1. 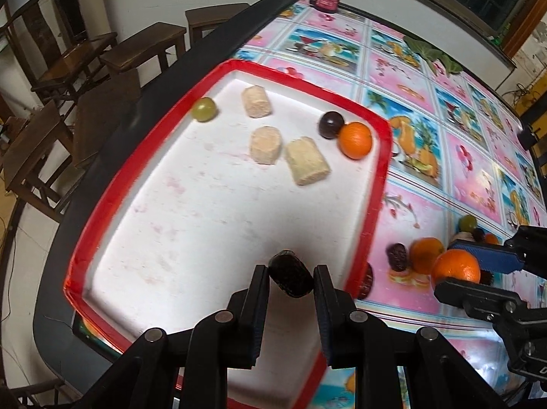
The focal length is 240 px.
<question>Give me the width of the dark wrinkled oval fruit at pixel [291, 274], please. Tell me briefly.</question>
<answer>I'd estimate 0.018 m.</answer>
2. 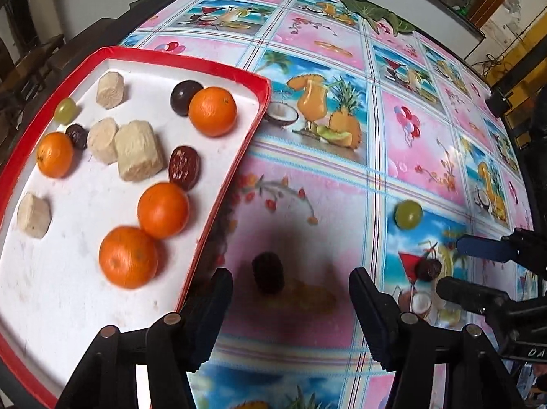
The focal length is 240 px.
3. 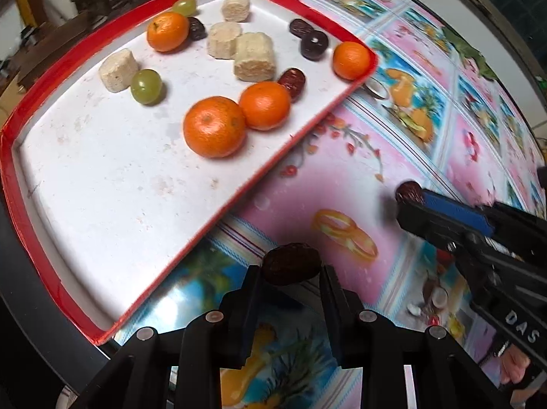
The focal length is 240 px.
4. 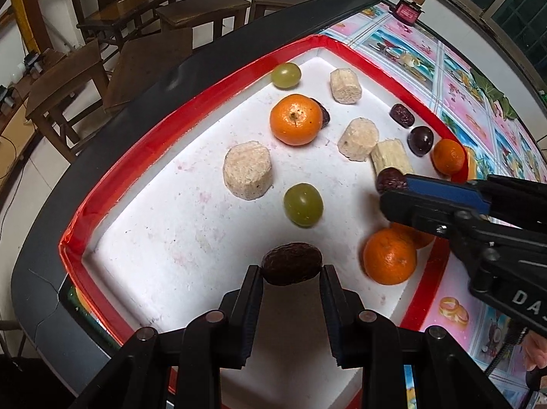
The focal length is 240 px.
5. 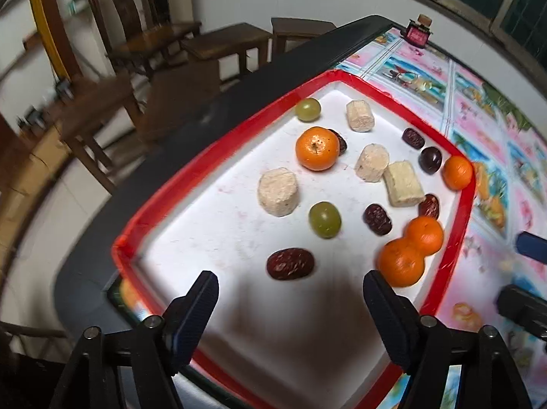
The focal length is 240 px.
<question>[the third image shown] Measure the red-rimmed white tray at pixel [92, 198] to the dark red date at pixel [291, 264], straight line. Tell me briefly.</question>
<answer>~0.134 m</answer>
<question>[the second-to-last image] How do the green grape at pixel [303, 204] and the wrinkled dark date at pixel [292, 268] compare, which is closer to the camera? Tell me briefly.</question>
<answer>The wrinkled dark date is nearer.</answer>
